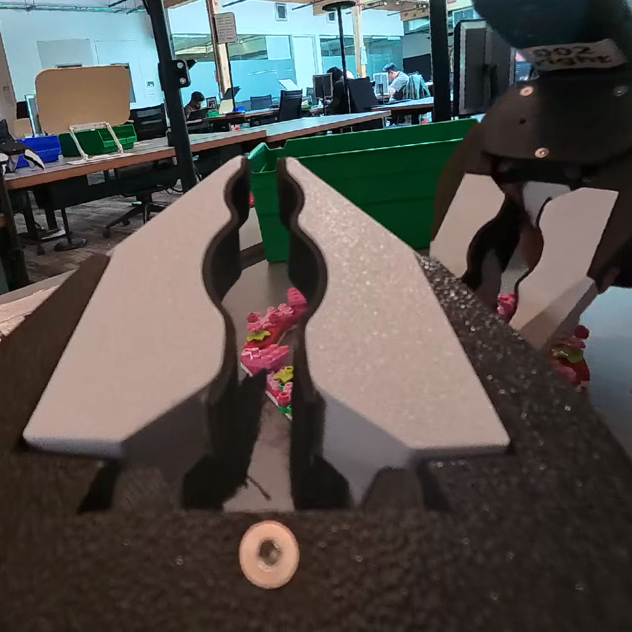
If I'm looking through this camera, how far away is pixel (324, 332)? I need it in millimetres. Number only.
82
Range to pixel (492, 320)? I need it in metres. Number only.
0.088
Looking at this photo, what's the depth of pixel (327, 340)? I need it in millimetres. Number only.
81
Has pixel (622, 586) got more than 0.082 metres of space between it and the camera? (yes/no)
No
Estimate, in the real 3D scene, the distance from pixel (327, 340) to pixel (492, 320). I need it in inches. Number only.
1.1
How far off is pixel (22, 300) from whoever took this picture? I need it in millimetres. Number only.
449
